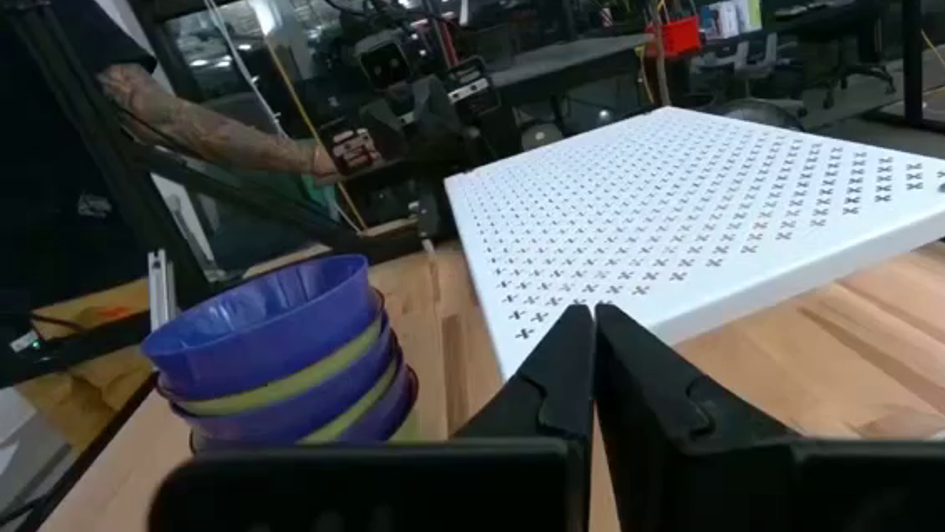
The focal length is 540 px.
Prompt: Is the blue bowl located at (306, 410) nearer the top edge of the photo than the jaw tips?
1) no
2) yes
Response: 1

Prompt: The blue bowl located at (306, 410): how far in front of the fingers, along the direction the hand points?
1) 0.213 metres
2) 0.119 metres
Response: 2

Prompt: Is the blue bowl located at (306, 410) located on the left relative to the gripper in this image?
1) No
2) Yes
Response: 2

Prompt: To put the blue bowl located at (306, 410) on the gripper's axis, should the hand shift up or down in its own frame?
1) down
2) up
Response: 1

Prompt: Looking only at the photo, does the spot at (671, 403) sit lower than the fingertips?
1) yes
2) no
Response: 1

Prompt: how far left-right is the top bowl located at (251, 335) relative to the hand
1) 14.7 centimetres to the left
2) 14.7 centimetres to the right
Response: 1

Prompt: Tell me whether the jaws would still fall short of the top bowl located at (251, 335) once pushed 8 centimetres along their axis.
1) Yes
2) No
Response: 1

